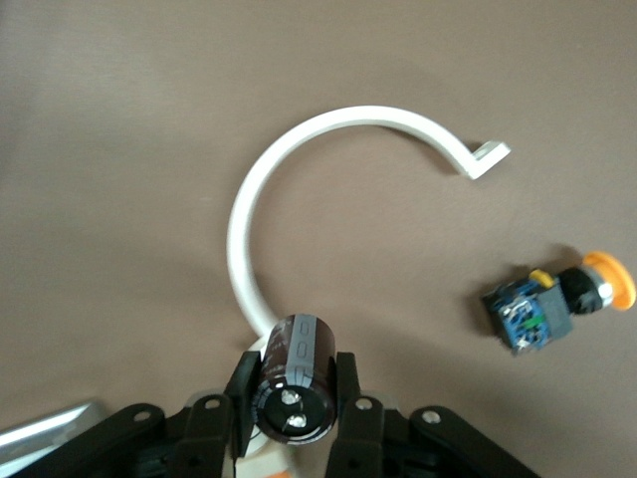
How wide do my fingers need to spread to hold the capacitor @ x=295, y=397?
1. 0.7cm
2. 0.3cm
3. 2.6cm
4. 1.3cm

3

How long is the capacitor @ x=295, y=397 at its longest point?
1. 37.1cm
2. 18.9cm
3. 4.9cm
4. 9.6cm

3

Guess how far the capacitor @ x=295, y=397 is from the lens.
1. 66.1cm
2. 12.9cm
3. 38.3cm
4. 22.2cm

2

